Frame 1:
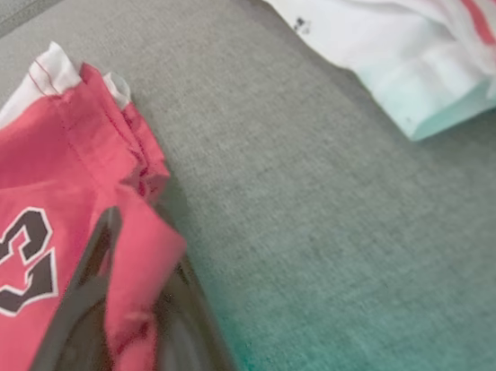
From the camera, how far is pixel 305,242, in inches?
5.1
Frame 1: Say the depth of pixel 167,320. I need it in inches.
2.8
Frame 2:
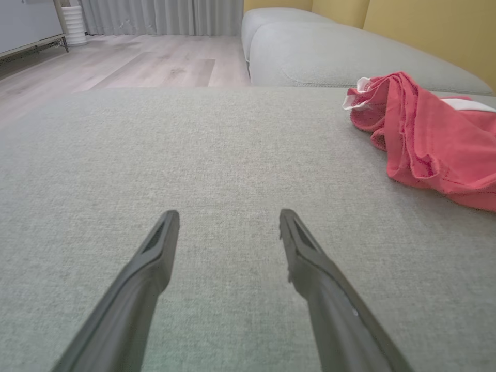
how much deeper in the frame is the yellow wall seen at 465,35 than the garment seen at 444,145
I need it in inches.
24.0
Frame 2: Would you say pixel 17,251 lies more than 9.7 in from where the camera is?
no
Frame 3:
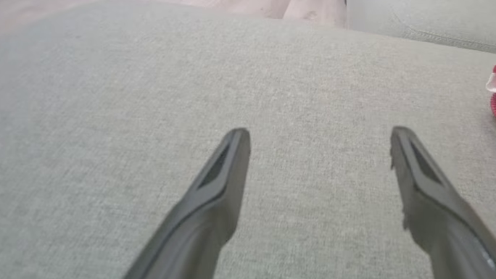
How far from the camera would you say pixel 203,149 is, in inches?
8.9
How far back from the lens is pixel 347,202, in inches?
7.6
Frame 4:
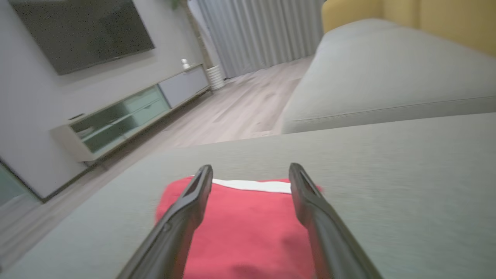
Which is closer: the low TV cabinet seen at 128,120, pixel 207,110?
low TV cabinet seen at 128,120
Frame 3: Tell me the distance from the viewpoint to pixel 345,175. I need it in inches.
8.2
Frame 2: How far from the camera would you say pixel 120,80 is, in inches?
65.1
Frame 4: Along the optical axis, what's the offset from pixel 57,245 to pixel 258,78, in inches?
101.9
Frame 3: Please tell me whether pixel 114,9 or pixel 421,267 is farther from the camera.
pixel 114,9
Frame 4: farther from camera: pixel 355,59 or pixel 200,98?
pixel 200,98
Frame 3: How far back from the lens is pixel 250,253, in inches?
6.9
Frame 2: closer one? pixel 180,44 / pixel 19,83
pixel 19,83
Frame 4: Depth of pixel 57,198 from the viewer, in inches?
61.6
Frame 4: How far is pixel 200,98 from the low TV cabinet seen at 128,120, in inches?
56.9
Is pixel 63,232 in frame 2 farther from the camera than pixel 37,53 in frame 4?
no
